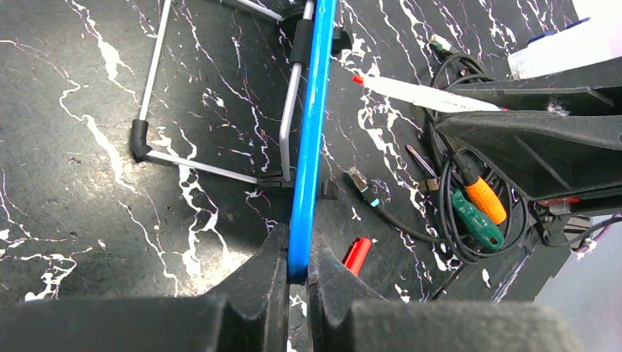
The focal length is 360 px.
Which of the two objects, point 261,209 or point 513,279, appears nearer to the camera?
point 261,209

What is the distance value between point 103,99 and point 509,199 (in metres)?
0.459

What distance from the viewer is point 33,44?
239mm

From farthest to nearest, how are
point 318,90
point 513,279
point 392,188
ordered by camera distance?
1. point 513,279
2. point 392,188
3. point 318,90

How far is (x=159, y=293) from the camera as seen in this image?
25.9 centimetres

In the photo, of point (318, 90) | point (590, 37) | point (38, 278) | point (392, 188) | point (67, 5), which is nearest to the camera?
point (318, 90)

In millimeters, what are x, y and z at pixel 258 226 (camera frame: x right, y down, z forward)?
(-44, 43, 305)

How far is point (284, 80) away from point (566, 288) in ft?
1.691

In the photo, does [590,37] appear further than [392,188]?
Yes

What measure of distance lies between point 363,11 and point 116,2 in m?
0.239

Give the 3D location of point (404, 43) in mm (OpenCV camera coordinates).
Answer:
(106, -150, 417)

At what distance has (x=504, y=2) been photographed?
0.532 meters

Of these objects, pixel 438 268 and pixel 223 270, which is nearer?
pixel 223 270

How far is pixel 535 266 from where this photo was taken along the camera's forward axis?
497 mm

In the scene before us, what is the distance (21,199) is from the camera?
225mm

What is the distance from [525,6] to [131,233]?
62.3cm

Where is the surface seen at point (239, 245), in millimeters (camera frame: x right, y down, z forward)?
(-58, 57, 294)

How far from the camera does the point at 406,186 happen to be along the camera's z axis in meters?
0.393

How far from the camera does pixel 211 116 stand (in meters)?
0.295

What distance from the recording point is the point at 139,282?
0.833 feet

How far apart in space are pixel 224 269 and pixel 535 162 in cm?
22.6

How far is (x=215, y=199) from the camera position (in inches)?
11.36

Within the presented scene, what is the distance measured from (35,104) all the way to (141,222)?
0.339ft
